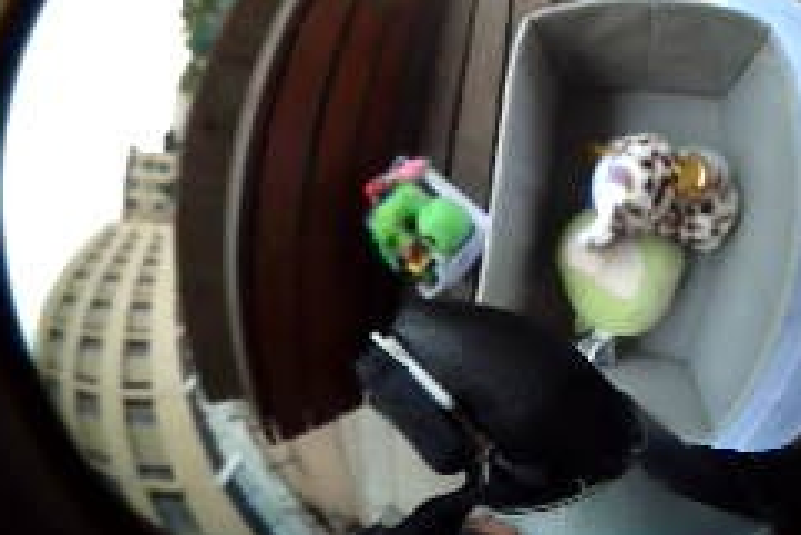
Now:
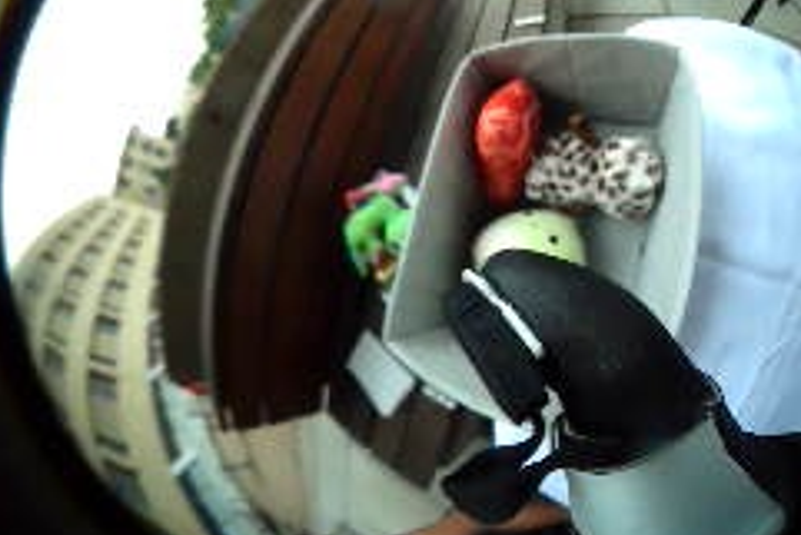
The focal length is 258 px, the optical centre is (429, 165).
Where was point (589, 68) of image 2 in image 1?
[668, 39]
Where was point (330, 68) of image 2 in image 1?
[327, 52]
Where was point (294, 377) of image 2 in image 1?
[336, 376]
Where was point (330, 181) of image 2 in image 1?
[343, 172]
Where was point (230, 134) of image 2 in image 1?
[230, 140]
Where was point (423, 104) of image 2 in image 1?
[432, 79]
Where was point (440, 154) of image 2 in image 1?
[511, 154]
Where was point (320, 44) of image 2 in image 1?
[312, 28]
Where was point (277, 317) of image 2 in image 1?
[311, 322]
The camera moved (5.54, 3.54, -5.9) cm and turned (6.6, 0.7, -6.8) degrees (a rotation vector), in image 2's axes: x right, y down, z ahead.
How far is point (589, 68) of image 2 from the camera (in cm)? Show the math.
In image 1: (668, 39)
Lens distortion: too large to triangulate
Depth by eye ≈ 24.0 cm
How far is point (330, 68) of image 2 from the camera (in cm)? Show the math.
In image 1: (327, 52)
Lens distortion: too large to triangulate
Depth by eye ≈ 89.3 cm
